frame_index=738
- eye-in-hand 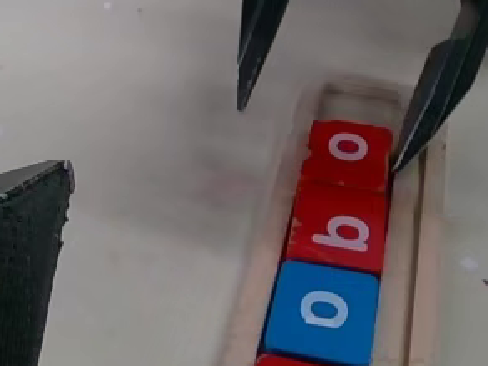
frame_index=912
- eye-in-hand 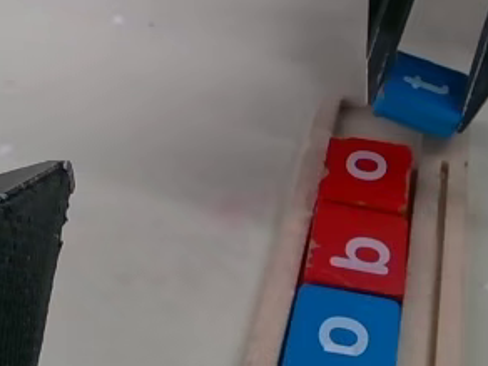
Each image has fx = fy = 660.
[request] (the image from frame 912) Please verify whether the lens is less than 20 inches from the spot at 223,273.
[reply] yes
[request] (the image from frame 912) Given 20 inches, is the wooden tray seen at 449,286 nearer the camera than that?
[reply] yes
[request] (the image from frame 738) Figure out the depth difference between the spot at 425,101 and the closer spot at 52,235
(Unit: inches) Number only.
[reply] 5
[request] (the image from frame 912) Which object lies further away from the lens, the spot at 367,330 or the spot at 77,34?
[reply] spot at 77,34
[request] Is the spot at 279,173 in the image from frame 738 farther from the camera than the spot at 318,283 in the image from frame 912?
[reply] yes
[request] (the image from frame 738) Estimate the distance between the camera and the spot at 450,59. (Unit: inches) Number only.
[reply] 9
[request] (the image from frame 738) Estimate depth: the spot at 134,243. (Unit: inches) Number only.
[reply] 9
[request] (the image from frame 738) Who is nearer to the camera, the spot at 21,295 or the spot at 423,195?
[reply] spot at 21,295
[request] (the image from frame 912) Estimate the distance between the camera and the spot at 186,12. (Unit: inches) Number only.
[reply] 12
